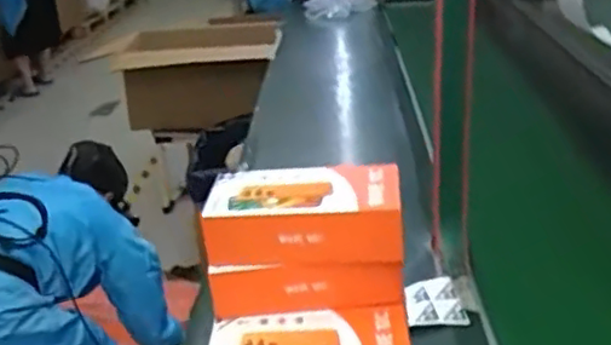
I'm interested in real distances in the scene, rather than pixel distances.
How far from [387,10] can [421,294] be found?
2.06 meters

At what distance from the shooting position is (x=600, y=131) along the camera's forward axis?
77.04 inches

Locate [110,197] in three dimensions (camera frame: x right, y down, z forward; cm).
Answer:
(-44.1, 5.8, 162.3)

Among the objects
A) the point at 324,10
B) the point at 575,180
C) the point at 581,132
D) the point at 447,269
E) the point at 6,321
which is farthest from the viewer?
the point at 324,10

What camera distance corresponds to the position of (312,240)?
0.69 m

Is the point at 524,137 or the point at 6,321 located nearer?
the point at 6,321

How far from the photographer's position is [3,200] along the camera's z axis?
1.20m

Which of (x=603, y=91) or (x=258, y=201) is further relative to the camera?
(x=603, y=91)

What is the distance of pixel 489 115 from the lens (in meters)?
2.10

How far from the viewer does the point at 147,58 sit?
8.294 feet

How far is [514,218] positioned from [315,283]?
1.25 m

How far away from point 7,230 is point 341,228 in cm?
81.1

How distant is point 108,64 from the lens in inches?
101.26

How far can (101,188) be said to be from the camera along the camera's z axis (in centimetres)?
164.8

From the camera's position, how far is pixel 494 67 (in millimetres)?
2071

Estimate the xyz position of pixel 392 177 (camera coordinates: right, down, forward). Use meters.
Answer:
(0.084, 0.005, 0.731)

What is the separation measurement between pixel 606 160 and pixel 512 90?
35.0 cm

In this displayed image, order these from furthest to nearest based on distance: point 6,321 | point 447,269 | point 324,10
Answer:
point 324,10, point 6,321, point 447,269

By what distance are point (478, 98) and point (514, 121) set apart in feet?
0.38

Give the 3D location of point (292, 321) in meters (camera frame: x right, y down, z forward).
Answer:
(-0.014, 0.146, 0.723)

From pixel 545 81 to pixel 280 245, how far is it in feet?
4.96

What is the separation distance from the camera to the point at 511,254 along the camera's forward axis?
177.7 cm
